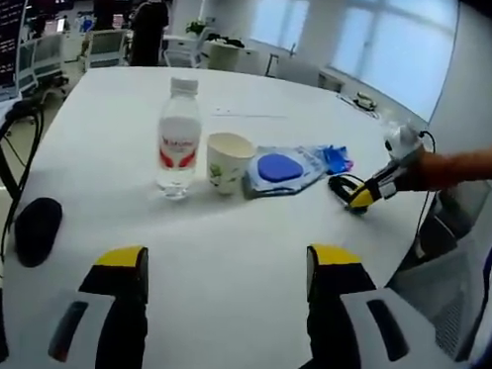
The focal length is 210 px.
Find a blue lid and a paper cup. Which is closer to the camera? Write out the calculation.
Blue lid: at (275, 168), depth ~ 40.1 cm
Paper cup: at (229, 151), depth ~ 30.8 cm
Compare the depths: 30.8 < 40.1
Closer: paper cup
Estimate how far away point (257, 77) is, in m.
1.19
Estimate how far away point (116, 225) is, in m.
0.23
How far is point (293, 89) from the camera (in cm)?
115.9
